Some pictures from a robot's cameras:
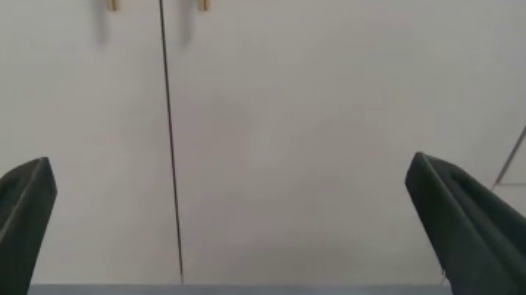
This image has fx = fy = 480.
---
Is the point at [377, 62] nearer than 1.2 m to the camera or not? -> Yes.
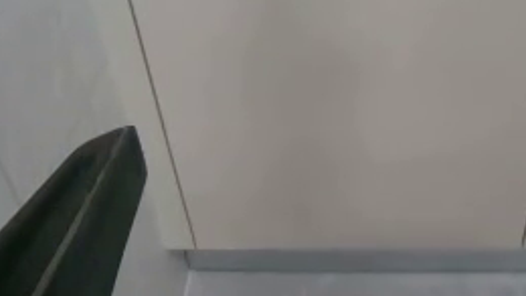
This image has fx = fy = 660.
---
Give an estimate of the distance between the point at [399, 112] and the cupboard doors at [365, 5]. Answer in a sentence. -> The segment joining the point at [399, 112] and the cupboard doors at [365, 5] has a length of 0.127 m.
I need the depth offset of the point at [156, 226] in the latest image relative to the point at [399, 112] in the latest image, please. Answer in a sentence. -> Relative to the point at [399, 112] in the latest image, the point at [156, 226] in the latest image is further back by 0.133 m.
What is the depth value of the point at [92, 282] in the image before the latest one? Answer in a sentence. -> Seen from the camera, the point at [92, 282] in the image before the latest one lies at a depth of 0.702 m.
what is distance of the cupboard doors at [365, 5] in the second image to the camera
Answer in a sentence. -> Seen from the camera, the cupboard doors at [365, 5] in the second image lies at a depth of 0.589 m.
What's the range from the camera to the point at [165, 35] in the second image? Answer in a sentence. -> Looking through the camera, the point at [165, 35] in the second image is about 0.630 m away.
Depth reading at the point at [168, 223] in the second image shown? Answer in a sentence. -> Along the camera's viewing axis, the point at [168, 223] in the second image shown is 0.801 m out.
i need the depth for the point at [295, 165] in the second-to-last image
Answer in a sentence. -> From the lens, the point at [295, 165] in the second-to-last image is about 0.594 m away.
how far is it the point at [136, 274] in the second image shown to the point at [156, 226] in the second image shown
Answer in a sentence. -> The real-world distance between the point at [136, 274] in the second image shown and the point at [156, 226] in the second image shown is approximately 0.075 m.
